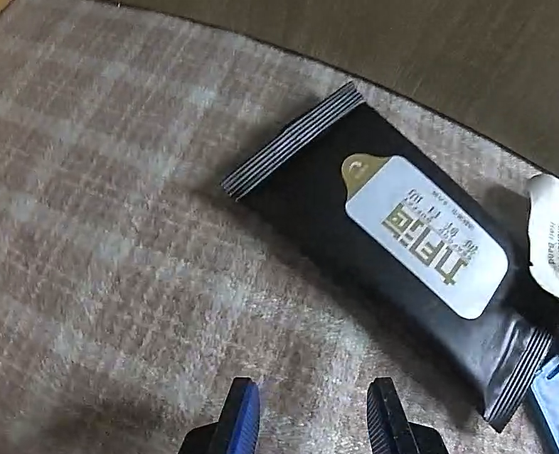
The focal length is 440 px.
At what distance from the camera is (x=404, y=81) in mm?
206

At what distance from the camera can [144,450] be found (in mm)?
131

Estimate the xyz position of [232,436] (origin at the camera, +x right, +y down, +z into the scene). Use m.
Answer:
(-0.011, 0.047, 0.090)

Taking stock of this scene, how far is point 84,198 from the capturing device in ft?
0.542

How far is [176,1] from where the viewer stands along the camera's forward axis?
0.206 m

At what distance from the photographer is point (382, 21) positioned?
0.607 feet

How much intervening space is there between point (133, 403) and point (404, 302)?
10.5 centimetres

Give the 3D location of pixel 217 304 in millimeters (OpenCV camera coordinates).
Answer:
(-23, 28, 156)

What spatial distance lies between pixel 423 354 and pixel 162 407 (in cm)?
10.0

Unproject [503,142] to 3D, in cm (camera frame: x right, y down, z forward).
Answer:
(11.8, -4.8, 21.0)

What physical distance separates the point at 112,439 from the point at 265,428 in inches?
2.16

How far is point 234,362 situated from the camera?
14.8 cm

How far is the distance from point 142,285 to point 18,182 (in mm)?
76

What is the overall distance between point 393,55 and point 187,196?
0.119 meters

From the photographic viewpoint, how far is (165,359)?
0.476 feet

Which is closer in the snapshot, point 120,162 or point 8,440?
point 8,440

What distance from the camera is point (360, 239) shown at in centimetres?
16.2

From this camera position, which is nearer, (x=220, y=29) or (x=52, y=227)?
(x=52, y=227)

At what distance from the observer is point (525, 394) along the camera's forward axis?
0.148m

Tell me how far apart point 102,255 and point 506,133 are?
0.660ft
